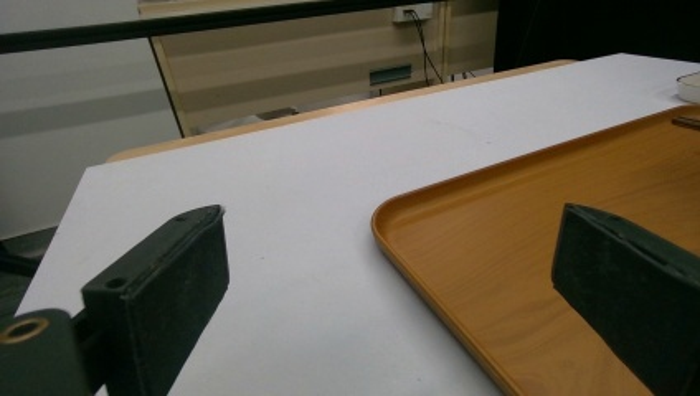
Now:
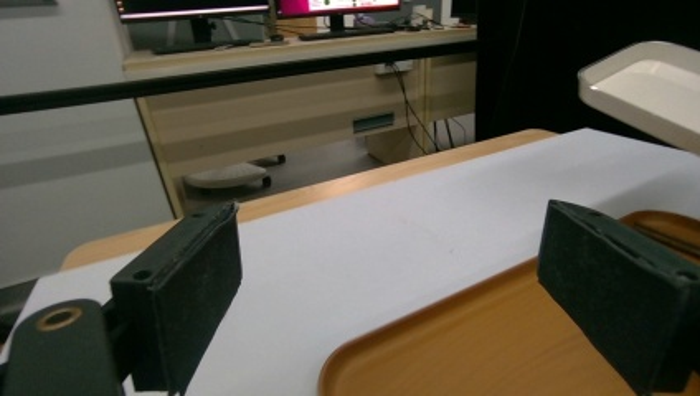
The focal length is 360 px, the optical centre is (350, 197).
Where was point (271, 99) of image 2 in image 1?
[287, 48]
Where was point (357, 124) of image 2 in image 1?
[373, 76]
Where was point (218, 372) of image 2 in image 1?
[271, 225]
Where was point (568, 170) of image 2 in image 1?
[603, 84]
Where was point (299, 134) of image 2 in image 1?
[315, 85]
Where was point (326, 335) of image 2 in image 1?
[371, 199]
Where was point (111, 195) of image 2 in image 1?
[131, 143]
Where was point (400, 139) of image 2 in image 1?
hidden
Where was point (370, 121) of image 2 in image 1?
[387, 73]
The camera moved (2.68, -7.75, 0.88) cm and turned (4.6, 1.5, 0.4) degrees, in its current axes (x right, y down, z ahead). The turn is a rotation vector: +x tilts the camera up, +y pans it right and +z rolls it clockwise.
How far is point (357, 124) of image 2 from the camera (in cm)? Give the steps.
Same point in image 1: (373, 76)
Lens distortion: small
With the camera's turn undone = (373, 76) rotated by (-4.6, -1.5, -0.4) degrees = (362, 107)
Shift in y = 107 − 124 = -17 px
Pixels from centre = 107 − 197 = -90 px
Depth = (focal length × move down − pixels from centre × move ahead) / shift = (360 × (-7.75) − (-90) × 0.88) / (-17) = (-2790 − (-79.2)) / (-17) = -2710.8 / (-17) = 159.5 cm
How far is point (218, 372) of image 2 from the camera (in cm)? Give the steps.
Same point in image 1: (271, 225)
Lens distortion: small
With the camera's turn undone = (271, 225) rotated by (-4.6, -1.5, -0.4) degrees = (261, 255)
Shift in y = 255 − 372 = -117 px
Pixels from centre = 255 − 197 = 58 px
Depth = (focal length × move down − pixels from centre × move ahead) / shift = (360 × (-7.75) − 58 × 0.88) / (-117) = (-2790 − 51.04) / (-117) = -2841.04 / (-117) = 24.3 cm
